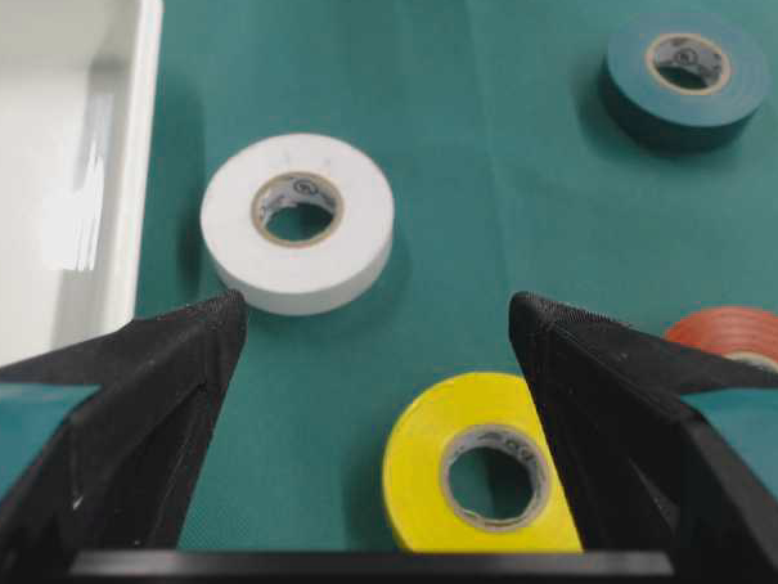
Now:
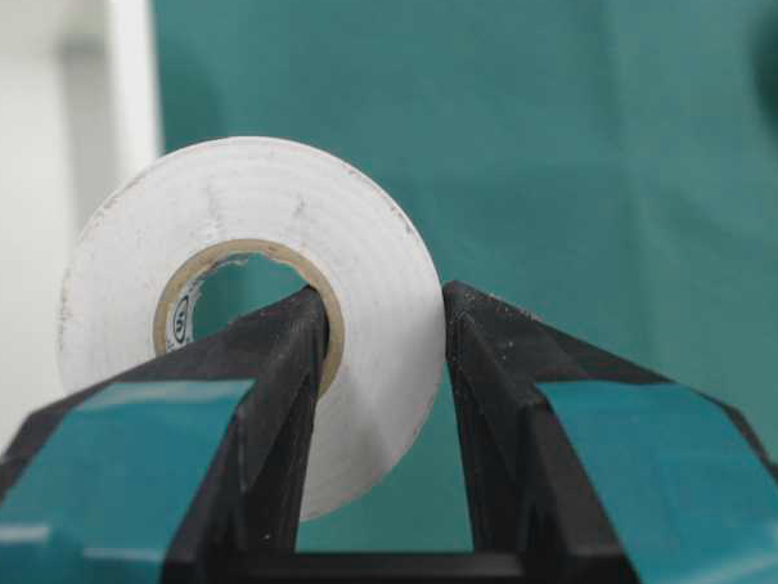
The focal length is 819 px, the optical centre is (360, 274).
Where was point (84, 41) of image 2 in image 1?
[111, 60]
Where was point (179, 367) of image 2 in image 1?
on the gripper
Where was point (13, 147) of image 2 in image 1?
[47, 119]
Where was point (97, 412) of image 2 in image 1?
on the gripper
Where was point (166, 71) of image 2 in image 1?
[165, 84]
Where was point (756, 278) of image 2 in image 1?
[583, 219]
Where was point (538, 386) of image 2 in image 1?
on the gripper
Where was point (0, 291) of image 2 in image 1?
[18, 208]
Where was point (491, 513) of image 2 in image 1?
on the gripper
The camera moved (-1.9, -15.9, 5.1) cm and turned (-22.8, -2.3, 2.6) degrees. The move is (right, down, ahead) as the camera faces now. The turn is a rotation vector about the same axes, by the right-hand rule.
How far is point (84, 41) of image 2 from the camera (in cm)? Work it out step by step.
Match in image 1: (111, 60)
Lens distortion: small
With the camera's turn undone = (111, 60) rotated by (22.8, 2.3, -2.6) degrees = (78, -332)
Disparity in y = -332 − 41 = -373 px
Pixels from centre = -332 − 274 = -606 px
Depth = (focal length × move down − pixels from centre × move ahead) ÷ disparity = (819 × (-15.9) − (-606) × 5.1) ÷ (-373) = (-13022.1 − (-3090.6)) ÷ (-373) = -9931.5 ÷ (-373) = 26.6 cm
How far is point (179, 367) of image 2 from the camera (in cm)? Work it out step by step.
Match in image 1: it moves with the camera, so can't triangulate
Estimated depth ≈ 10.4 cm
